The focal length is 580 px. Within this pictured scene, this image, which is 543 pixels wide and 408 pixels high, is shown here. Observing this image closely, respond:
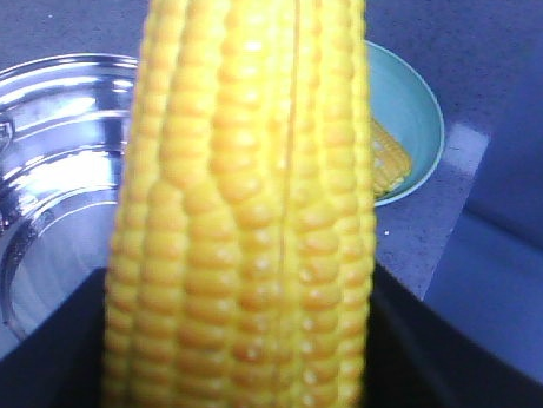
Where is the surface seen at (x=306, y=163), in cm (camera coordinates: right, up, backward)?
(0.5, 0.6, -8.9)

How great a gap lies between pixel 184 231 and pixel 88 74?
35.0 centimetres

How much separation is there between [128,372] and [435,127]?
467mm

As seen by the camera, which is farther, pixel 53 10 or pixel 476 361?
pixel 53 10

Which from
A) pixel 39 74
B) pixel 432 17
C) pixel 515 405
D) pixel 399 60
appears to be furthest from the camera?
pixel 432 17

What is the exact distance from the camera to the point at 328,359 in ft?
0.31

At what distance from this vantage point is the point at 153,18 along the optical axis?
0.304 feet

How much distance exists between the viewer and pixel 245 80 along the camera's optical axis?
0.09 meters

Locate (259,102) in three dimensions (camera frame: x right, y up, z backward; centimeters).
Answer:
(-0.2, 1.5, -8.5)

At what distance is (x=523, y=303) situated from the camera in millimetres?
1400

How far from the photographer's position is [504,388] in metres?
0.08

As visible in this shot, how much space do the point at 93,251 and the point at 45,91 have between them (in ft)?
0.41

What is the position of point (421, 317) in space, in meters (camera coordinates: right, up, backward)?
(0.023, -0.017, -0.094)

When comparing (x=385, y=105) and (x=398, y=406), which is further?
(x=385, y=105)

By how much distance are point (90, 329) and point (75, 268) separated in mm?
357

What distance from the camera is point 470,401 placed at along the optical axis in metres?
0.07

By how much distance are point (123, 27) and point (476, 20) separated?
386 millimetres

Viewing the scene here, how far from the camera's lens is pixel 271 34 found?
0.280 feet

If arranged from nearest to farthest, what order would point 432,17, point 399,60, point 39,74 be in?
point 39,74 < point 399,60 < point 432,17

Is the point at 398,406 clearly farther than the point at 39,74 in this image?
No

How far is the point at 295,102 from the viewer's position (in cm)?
8.7

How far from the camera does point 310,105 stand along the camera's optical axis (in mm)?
89

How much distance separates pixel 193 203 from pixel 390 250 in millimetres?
429
